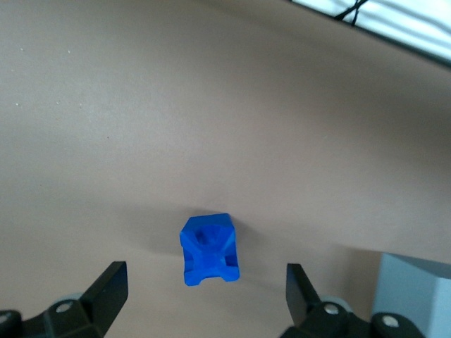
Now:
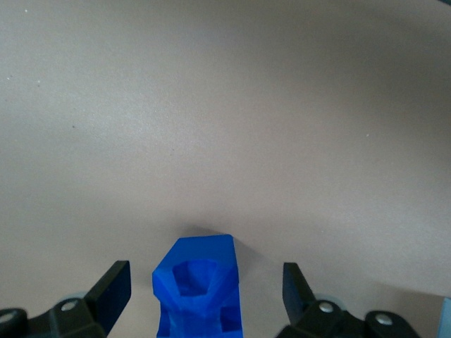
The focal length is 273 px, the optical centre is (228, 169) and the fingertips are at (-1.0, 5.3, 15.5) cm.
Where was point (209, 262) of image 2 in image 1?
[215, 226]
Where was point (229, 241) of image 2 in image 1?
[227, 216]
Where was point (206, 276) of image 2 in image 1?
[213, 235]
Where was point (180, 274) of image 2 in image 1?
[197, 233]
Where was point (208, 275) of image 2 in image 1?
[216, 234]
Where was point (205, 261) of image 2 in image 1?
[213, 226]
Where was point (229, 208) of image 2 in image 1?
[226, 194]
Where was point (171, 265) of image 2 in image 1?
[190, 229]
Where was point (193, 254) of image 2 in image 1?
[203, 223]
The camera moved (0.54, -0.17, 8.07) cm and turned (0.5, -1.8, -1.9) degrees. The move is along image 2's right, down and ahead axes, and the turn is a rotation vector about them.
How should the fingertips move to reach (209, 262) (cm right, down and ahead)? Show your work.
In image 1: (215, 226)
Lens distortion: small
Without the rotation = (215, 226) rotated by (-0.5, 1.8, 1.9) degrees = (222, 228)
Parallax in y = 228 - 262 = -34 px
Pixels from centre = 228 - 169 = 59 px
Depth = (focal length * move down - pixels from centre * move ahead) / parallax = (273 * (-0.17) - 59 * 8.07) / (-34) = (-46.41 - 476.13) / (-34) = -522.54 / (-34) = 15.4 cm
Right of the camera = (x - centre x) * depth / focal length = (209 - 228) * 15.4 / 273 = -1.1 cm
Down from the camera = (y - centre y) * depth / focal length = (262 - 169) * 15.4 / 273 = 5.2 cm
From the fingertips = (right, down, depth) - fingertips = (-1.1, 5.2, 15.4) - (-1.0, 5.3, 15.5) = (-0.1, -0.1, -0.1) cm
Is that point where the fingertips would close? yes
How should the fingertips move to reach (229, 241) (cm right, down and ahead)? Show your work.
In image 1: (227, 216)
Lens distortion: small
Without the rotation = (227, 216) rotated by (-0.5, 1.8, 1.9) degrees = (234, 219)
Parallax in y = 219 - 241 = -22 px
Pixels from centre = 219 - 169 = 50 px
Depth = (focal length * move down - pixels from centre * move ahead) / parallax = (273 * (-0.17) - 50 * 8.07) / (-22) = (-46.41 - 403.5) / (-22) = -449.91 / (-22) = 20.5 cm
Right of the camera = (x - centre x) * depth / focal length = (229 - 228) * 20.5 / 273 = 0.1 cm
Down from the camera = (y - centre y) * depth / focal length = (241 - 169) * 20.5 / 273 = 5.4 cm
From the fingertips = (right, down, depth) - fingertips = (0.1, 5.4, 20.5) - (-1.0, 5.3, 15.5) = (1.1, 0.1, 5.0) cm
Is that point where the fingertips would close? no
